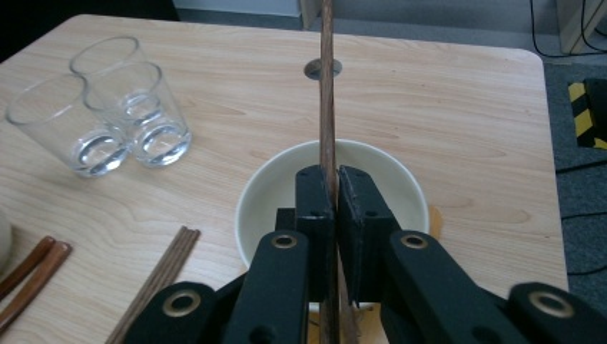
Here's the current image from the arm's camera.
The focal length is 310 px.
Looking at the cream-white bowl at (265, 194) and the spot at pixel (105, 207), the camera sits closer to the cream-white bowl at (265, 194).
From the look of it, the spot at pixel (138, 237) is 28 centimeters from the camera.
The distance separating the spot at pixel (138, 237) and the cream-white bowl at (265, 194) is roughly 14 centimeters.
distance from the spot at pixel (476, 17) to the spot at pixel (357, 281) is roughly 176 centimeters
Of the spot at pixel (476, 17) and the spot at pixel (413, 60), the one farther from the camera is the spot at pixel (476, 17).
Of the spot at pixel (596, 184) and the spot at pixel (431, 139), the one nearer the lens is the spot at pixel (431, 139).
From the viewpoint of this photo, the spot at pixel (357, 281) is 8 centimeters away.
